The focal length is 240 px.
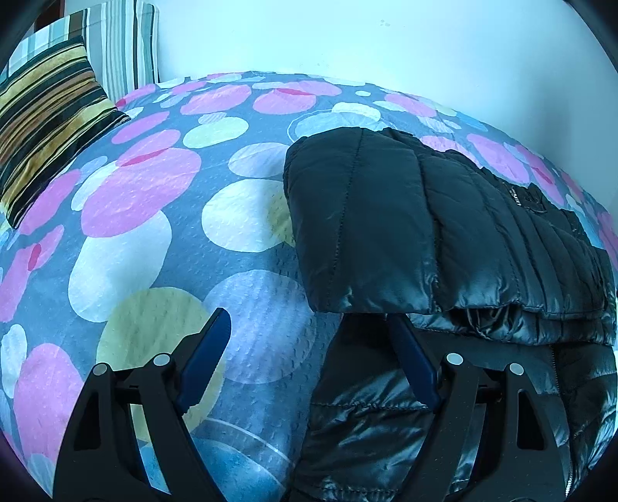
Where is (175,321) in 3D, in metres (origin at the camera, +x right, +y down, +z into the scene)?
(-0.087, 0.046, 0.132)

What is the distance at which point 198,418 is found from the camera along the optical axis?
9.7 centimetres

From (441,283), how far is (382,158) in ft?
0.307

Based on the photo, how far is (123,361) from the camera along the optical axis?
108 mm

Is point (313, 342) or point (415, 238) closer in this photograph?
point (415, 238)

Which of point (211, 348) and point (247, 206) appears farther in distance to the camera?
point (247, 206)

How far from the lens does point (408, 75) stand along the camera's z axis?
457 millimetres

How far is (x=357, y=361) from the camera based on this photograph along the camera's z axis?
101mm

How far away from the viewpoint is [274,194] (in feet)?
0.703

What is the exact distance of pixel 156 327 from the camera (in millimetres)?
127

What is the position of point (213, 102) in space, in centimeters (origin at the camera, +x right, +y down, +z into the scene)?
(-19.3, -29.8, 38.7)

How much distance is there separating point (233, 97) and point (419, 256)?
474 mm

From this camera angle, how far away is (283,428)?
0.100 meters

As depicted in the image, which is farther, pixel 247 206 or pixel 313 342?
pixel 247 206

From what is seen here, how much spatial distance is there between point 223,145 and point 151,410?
30.1 cm

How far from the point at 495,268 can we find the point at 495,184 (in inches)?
8.06

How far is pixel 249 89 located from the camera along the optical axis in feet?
1.372
